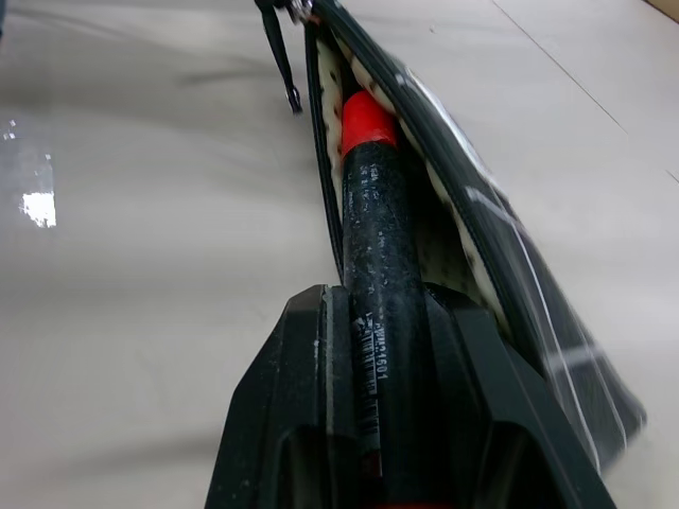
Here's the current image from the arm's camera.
Q1. Please compare the spot at (505, 27) and the spot at (527, 314) and say which is nearer to the camera.
A1. The spot at (527, 314)

Q2. between the red marker located at (373, 228) and the spot at (462, 373) which is further from camera
A2. The red marker located at (373, 228)

Q3. How far into the scene is the spot at (387, 468), counting from the camera? I need it in centimetres.
A3. Around 6.4cm

Q4. how much behind the spot at (300, 376) is the spot at (380, 52)
I need it in centimetres.
A4. Around 5.5cm

Q5. Estimate the camera's range to the spot at (522, 387). I need it in centimetres.
A5. Around 6.1cm

